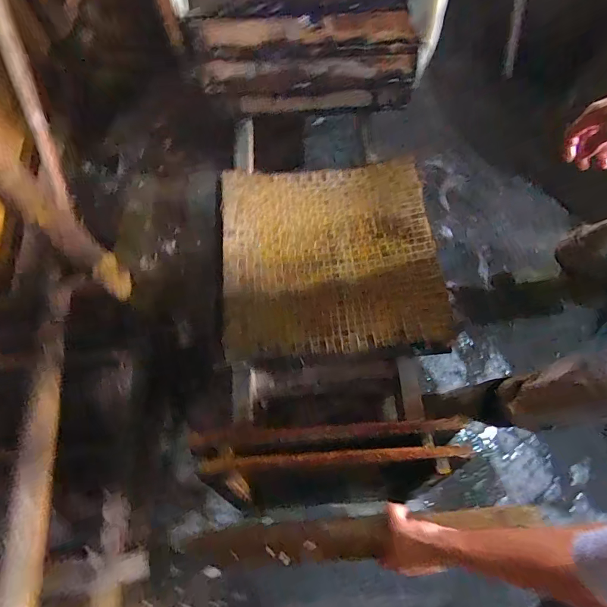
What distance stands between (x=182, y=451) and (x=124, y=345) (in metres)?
0.35

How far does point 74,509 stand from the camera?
0.91m

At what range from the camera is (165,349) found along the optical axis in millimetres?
1099

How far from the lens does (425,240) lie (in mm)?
872

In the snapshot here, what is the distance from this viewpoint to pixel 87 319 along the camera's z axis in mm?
965

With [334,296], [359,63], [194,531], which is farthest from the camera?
[194,531]

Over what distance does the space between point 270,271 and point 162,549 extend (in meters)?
0.82

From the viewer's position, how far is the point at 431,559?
504 mm

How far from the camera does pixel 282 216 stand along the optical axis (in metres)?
0.94

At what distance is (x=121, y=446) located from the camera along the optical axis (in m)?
1.02

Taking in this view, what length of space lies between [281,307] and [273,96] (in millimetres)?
603

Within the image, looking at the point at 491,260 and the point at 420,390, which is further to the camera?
the point at 491,260

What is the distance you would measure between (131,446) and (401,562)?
31.25 inches

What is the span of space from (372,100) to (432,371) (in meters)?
0.83

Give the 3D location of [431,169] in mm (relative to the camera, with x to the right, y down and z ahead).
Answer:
(514, -541, 1530)

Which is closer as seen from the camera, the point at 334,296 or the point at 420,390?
the point at 334,296

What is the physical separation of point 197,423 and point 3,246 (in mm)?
693

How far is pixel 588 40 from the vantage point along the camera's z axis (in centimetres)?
154.0

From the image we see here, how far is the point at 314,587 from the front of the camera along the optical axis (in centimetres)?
106.5

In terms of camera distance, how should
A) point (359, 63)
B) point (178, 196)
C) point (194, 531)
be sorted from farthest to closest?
point (178, 196), point (194, 531), point (359, 63)

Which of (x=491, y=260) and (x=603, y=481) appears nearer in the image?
(x=603, y=481)

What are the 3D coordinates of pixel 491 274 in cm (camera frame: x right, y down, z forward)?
(67.2, -10.6, 136.0)

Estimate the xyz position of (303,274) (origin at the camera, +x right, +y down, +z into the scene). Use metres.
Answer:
(-0.001, -0.067, 0.883)
